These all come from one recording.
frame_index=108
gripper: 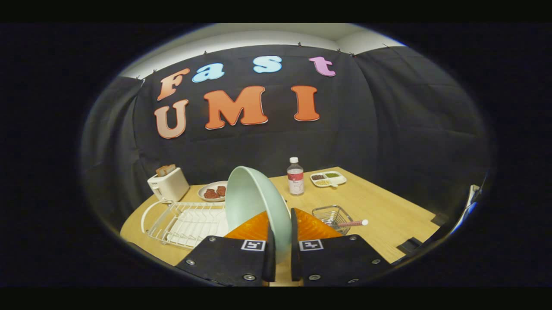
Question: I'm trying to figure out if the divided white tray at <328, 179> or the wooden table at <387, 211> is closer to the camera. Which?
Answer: the wooden table

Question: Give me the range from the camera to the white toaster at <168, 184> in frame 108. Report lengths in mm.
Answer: 477 mm

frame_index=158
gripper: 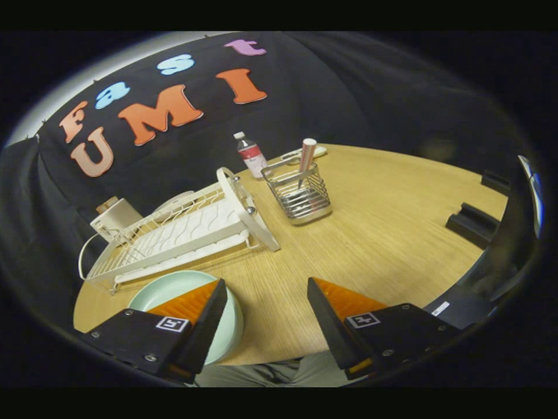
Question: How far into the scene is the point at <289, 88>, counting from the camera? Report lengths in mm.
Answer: 687 mm

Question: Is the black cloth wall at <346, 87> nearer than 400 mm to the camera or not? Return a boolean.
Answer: false

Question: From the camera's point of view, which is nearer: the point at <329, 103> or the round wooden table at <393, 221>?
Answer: the round wooden table at <393, 221>

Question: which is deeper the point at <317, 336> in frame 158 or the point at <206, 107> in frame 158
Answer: the point at <206, 107> in frame 158

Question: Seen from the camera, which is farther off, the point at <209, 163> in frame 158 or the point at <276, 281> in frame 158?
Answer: the point at <209, 163> in frame 158

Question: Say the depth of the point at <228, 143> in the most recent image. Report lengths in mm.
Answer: 755 mm

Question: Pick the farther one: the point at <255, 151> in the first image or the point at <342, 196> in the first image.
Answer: the point at <255, 151> in the first image

